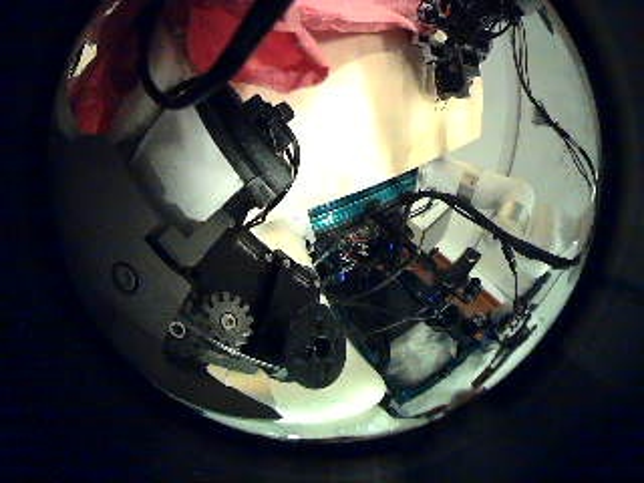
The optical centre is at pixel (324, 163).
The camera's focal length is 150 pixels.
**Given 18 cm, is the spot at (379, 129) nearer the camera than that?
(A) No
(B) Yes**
A

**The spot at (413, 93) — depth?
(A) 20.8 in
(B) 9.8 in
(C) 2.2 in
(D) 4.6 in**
B

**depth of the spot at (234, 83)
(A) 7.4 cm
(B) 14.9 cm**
B

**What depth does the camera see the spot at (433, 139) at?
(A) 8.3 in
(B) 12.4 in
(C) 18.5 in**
B

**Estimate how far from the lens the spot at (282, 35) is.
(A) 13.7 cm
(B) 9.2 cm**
A

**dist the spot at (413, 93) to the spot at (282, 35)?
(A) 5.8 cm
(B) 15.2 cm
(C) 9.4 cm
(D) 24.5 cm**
D

